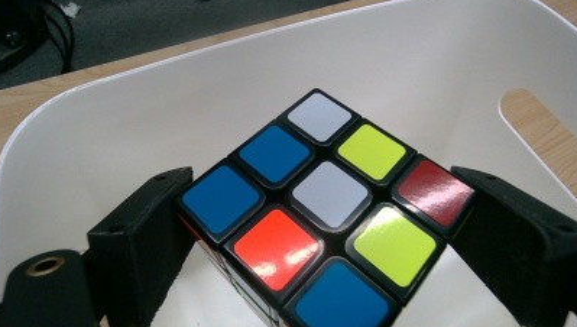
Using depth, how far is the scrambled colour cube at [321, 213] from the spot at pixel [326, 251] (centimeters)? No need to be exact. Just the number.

1

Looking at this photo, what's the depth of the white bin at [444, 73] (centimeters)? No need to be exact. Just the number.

21

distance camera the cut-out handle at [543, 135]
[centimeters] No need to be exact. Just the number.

31

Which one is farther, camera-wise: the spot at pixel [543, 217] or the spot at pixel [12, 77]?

spot at pixel [12, 77]

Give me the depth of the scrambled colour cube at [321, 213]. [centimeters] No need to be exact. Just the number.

7

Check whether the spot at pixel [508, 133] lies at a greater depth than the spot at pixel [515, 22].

Yes.

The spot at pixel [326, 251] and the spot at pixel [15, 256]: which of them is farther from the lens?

spot at pixel [15, 256]

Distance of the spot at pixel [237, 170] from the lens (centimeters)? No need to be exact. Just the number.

8

